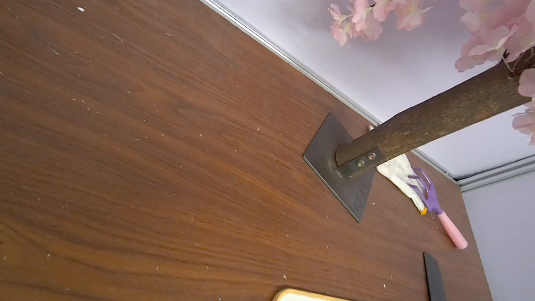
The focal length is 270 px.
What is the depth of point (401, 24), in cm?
32.3
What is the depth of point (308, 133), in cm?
43.9
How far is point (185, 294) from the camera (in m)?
0.244
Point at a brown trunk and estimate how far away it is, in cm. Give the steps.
Pixel: (486, 96)
Opposite edges: (435, 96), (452, 132)
Size in pixels = √((452 − 435)² + (132 − 96)²) = 40 px
Actual size ≈ 4.6 cm
Distance from the camera = focal length × actual size ÷ size in pixels = 270 × 4.6 ÷ 40 = 31.1 cm
